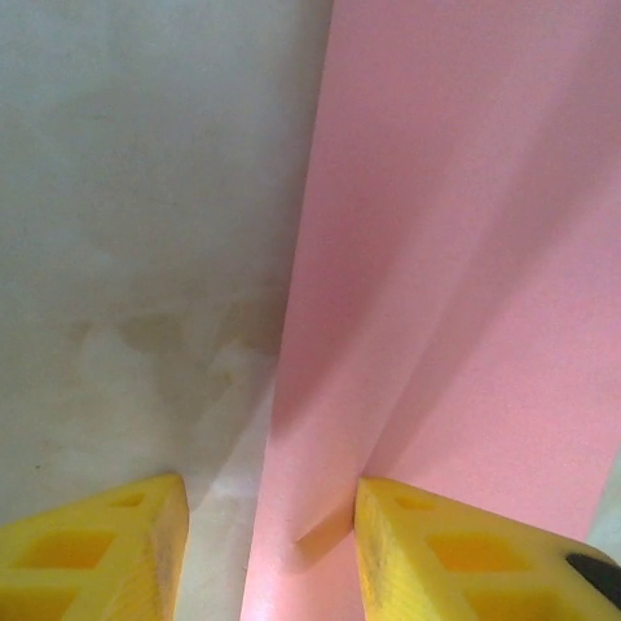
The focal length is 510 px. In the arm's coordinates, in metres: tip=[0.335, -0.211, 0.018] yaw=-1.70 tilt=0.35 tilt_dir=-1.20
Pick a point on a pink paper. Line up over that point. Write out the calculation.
Pink paper: at (494, 245)
Going straight down, the gripper lands at: (264, 488)
Offset right in the image ≈ 0.045 m
Offset up in the image ≈ 0.045 m
Image right, in the arm's axes = (cos(yaw), sin(yaw)) = (cos(-1.70), sin(-1.70)) = (-0.129, -0.992)
Image up, in the arm's axes = (-sin(yaw), cos(yaw)) = (0.992, -0.129)
Move = offset right · image right + offset up · image up = 0.045 · (-0.129, -0.992) + 0.045 · (0.992, -0.129) = (0.039, -0.050) m
New position = tip + move = (0.335, -0.211) + (0.039, -0.050) = (0.374, -0.261) m
Length of the move = √(0.039² + (-0.050)²) = 0.063 m
Already lined up (within 0.02 m)? 0.063 ≥ 0.02, so no
